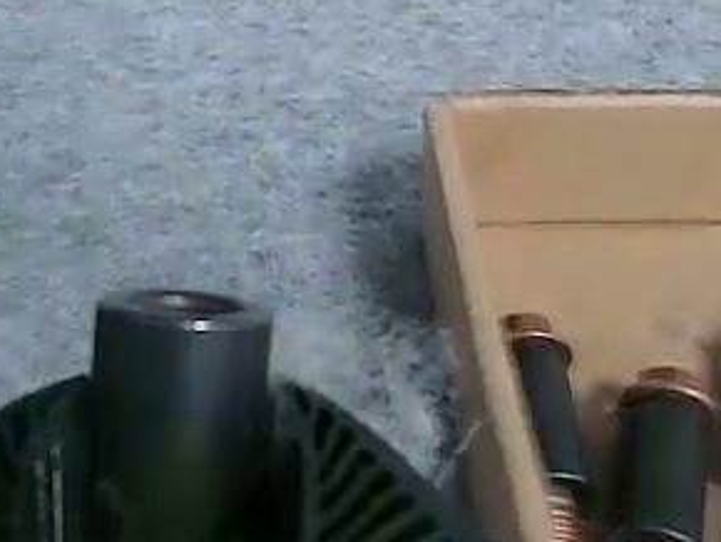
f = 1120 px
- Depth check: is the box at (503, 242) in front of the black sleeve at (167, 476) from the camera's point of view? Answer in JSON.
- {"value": false}
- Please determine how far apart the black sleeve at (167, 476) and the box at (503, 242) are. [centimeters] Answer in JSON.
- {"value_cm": 18.8}
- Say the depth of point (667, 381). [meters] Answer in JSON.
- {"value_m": 0.242}
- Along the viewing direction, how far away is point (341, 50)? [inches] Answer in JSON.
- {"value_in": 13.9}
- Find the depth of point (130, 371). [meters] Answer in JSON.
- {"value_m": 0.116}
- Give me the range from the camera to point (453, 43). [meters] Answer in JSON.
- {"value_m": 0.360}
